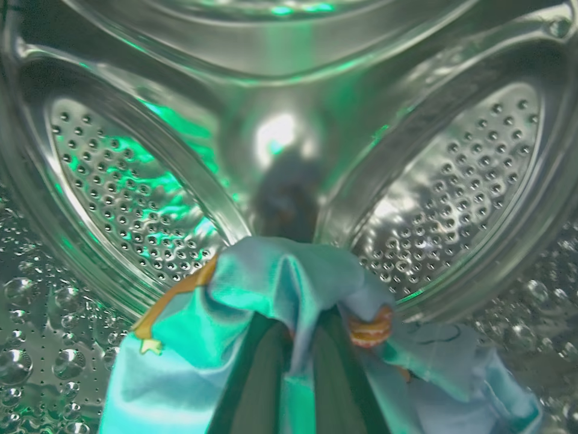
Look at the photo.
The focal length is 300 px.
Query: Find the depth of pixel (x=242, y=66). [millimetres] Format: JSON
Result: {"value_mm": 219}
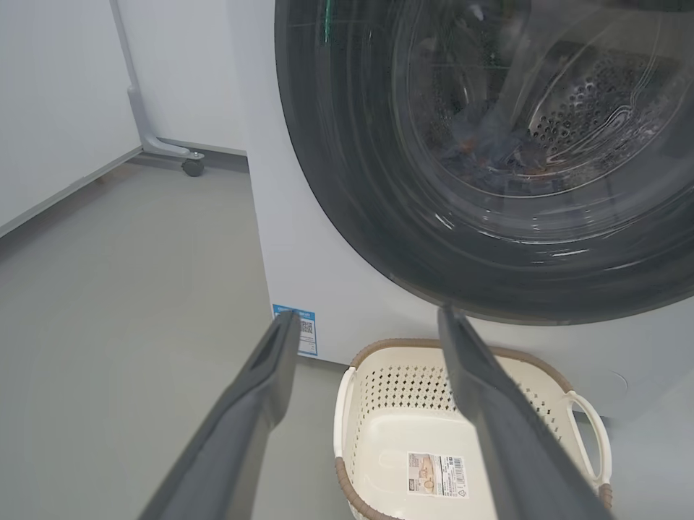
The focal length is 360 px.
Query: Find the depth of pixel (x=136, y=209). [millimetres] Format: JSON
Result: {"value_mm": 915}
